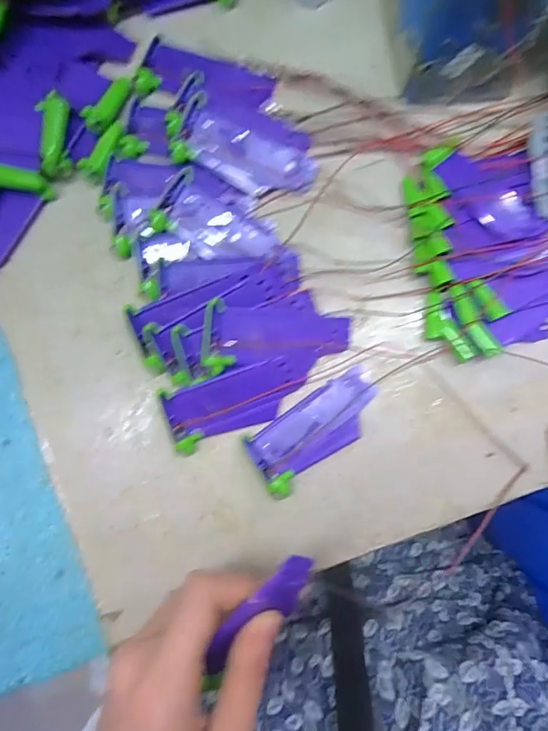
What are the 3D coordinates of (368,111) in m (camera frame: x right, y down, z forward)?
(0.063, -0.171, 0.297)

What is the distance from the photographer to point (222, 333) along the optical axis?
261 millimetres

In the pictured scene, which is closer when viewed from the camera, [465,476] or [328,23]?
[465,476]

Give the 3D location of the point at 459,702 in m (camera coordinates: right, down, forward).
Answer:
(0.119, 0.216, 0.283)

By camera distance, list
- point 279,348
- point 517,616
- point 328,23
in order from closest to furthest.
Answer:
point 279,348 < point 328,23 < point 517,616

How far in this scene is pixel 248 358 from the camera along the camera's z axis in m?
0.266

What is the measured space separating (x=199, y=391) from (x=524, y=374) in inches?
8.00

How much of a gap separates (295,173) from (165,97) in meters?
0.108

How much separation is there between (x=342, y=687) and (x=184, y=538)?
0.539ft

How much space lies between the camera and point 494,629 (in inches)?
13.43

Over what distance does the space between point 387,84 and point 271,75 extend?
7.9 cm

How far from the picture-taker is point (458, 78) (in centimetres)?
27.9

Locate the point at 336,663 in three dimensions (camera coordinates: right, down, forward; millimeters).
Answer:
(46, 218, 323)

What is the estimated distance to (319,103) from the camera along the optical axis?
0.976 ft

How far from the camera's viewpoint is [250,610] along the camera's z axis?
20.1cm

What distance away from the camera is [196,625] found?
18.6 centimetres

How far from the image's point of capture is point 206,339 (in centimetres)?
25.8

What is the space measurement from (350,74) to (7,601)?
403mm

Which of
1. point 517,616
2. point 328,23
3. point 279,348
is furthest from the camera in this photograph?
point 517,616

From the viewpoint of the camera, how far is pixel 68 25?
28.9 centimetres

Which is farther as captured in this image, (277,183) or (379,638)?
(379,638)

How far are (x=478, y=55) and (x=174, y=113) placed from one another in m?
0.189

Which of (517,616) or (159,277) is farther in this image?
(517,616)
